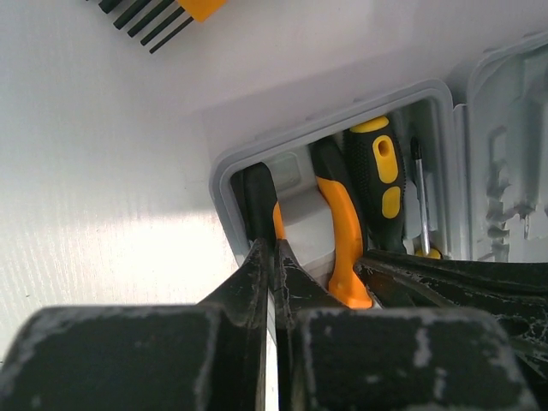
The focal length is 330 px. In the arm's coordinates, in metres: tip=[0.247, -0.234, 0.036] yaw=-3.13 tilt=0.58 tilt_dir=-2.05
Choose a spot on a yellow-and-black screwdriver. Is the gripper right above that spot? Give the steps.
Yellow-and-black screwdriver: pixel (373, 157)
Spot straight below the gripper: (257, 224)
Gap right in the picture ≈ 0.048 m
Gap up in the picture ≈ 0.036 m
Picture right, in the arm's axes = (cos(yaw), sin(yaw)) = (cos(-3.13), sin(-3.13)) = (-1.000, -0.012)
Picture up, in the arm's axes = (-sin(yaw), cos(yaw)) = (0.012, -1.000)
Move = gap right · picture right + gap up · picture up = 0.048 · (-1.000, -0.012) + 0.036 · (0.012, -1.000) = (-0.048, -0.037) m
Target = tip + move = (0.247, -0.234) + (-0.048, -0.037) = (0.199, -0.271) m
Distance to move = √((-0.048)² + (-0.037)²) = 0.061 m
Lined up (within 0.02 m)? 0.061 ≥ 0.02, so no
